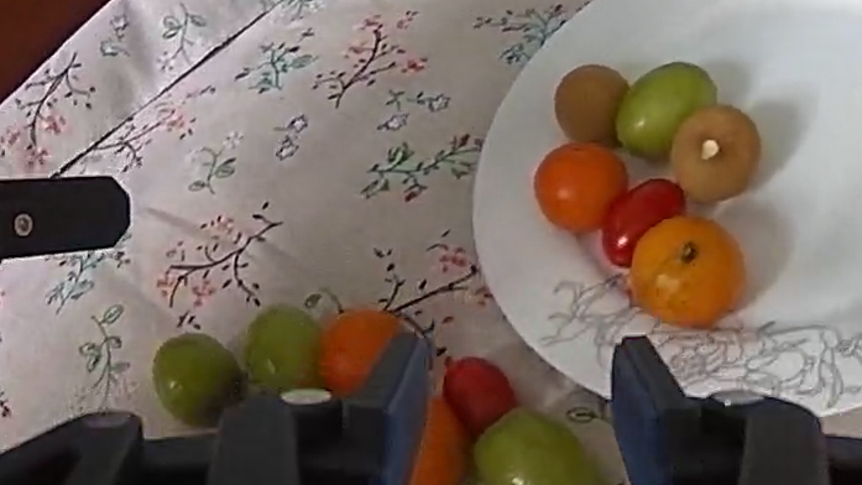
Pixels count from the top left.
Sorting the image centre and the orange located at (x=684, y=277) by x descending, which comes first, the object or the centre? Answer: the object
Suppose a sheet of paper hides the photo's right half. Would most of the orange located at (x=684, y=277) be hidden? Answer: yes
